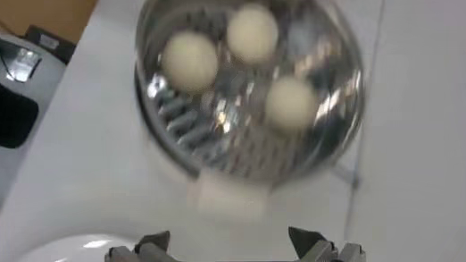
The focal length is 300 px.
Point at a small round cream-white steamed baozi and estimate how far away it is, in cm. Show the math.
Pixel: (291, 104)
Opposite edges: (266, 94), (315, 115)
Apparent size = √((315 − 266)² + (115 − 94)²) = 53 px
True size ≈ 7.3 cm
Depth = focal length × true size / apparent size = 300 × 7.3 / 53 = 41.3 cm
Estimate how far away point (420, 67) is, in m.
0.699
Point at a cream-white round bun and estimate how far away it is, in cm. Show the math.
Pixel: (190, 63)
Opposite edges: (182, 91), (197, 33)
Apparent size = √((197 − 182)² + (91 − 33)²) = 60 px
True size ≈ 7.4 cm
Depth = focal length × true size / apparent size = 300 × 7.4 / 60 = 37.0 cm
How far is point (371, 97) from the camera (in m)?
0.657
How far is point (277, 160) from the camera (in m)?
0.414
